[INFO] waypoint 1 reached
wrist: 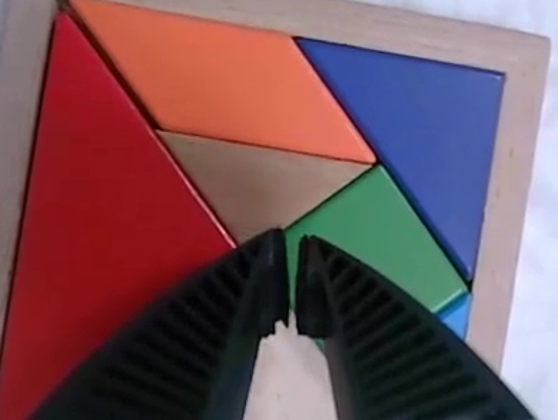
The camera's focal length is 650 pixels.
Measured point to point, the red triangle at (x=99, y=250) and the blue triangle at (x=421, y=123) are 7.6 centimeters apart.
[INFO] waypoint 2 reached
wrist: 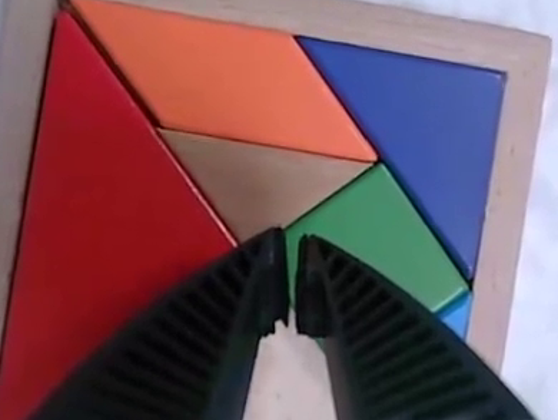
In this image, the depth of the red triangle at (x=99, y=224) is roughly 14.6 centimeters.
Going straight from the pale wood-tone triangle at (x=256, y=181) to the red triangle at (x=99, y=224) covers 3.6 centimeters.
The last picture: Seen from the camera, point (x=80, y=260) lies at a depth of 14.6 centimeters.
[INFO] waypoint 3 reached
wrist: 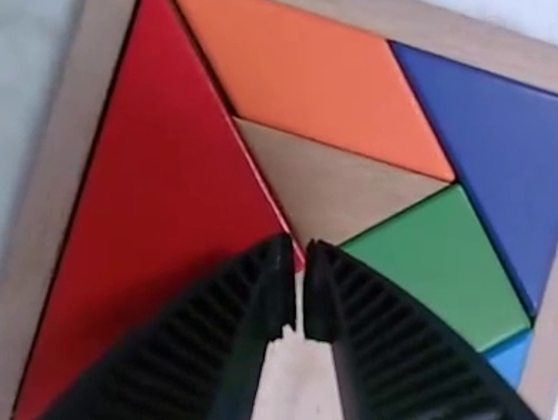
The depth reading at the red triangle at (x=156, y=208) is 13.7 centimeters.
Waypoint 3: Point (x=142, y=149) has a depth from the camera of 13.7 centimeters.
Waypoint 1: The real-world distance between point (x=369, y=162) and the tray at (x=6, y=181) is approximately 8.0 centimeters.
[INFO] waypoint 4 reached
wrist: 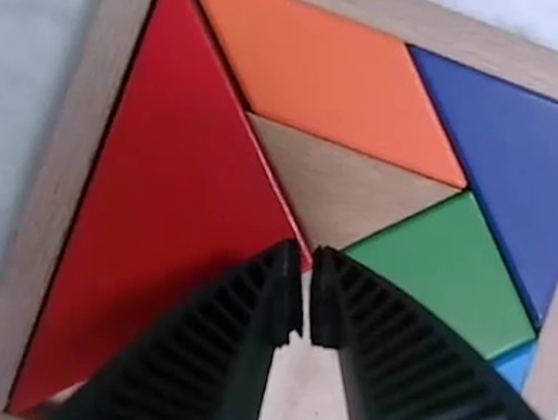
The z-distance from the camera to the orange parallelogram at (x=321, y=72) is 13.3 centimeters.
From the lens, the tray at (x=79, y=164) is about 13.6 centimeters away.
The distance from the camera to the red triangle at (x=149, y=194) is 13.5 centimeters.
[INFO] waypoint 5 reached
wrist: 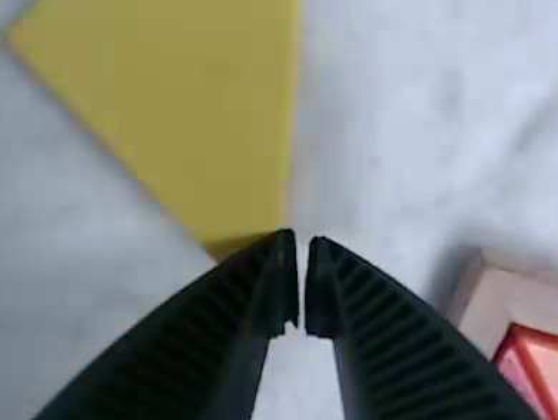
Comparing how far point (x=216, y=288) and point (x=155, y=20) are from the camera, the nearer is point (x=216, y=288).
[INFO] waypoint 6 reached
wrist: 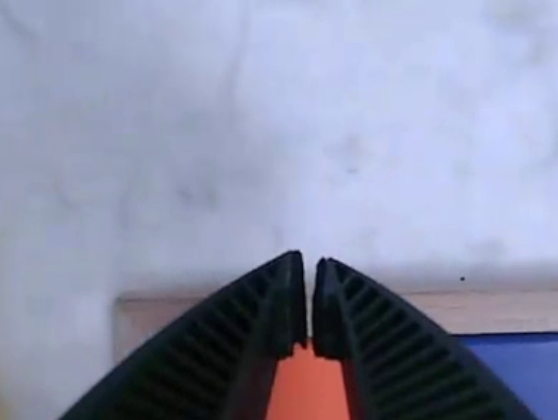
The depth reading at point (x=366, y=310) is 11.0 centimeters.
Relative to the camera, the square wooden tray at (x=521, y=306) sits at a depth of 14.4 centimeters.
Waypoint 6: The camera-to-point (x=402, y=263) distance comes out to 15.4 centimeters.
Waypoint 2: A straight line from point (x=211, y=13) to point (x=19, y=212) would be 6.1 centimeters long.
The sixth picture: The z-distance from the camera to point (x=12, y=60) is 16.0 centimeters.
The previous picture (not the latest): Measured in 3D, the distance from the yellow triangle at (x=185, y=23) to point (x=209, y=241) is 5.1 centimeters.
